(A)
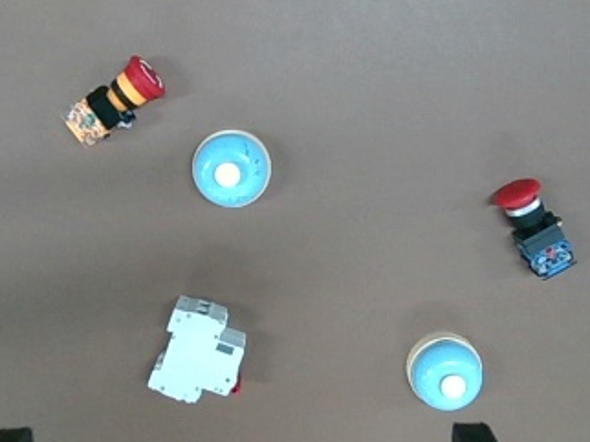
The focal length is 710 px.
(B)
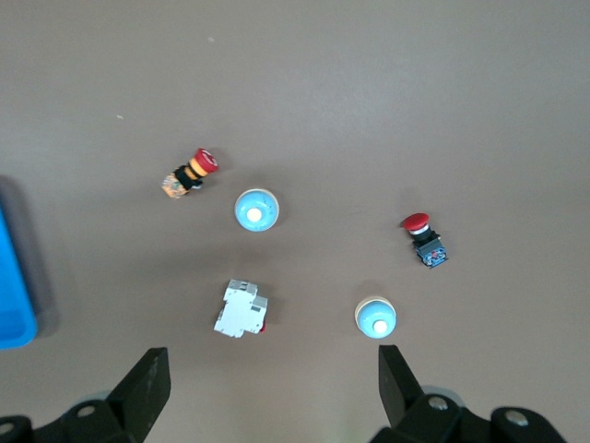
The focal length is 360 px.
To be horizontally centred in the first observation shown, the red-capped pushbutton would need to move left.
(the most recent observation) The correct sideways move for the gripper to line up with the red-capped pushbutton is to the left.
